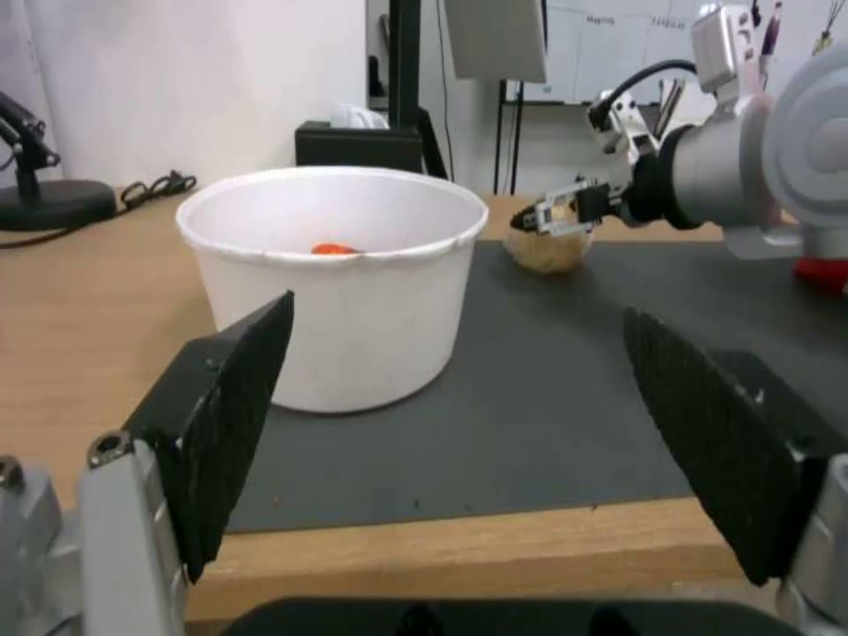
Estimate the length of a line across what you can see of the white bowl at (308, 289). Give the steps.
Real size ≈ 17.2 cm
Edges: (206, 289), (464, 289)
Apparent size = 464 - 206 = 258 px
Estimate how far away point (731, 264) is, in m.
0.57
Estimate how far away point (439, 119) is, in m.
2.91
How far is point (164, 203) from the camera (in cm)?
68.5
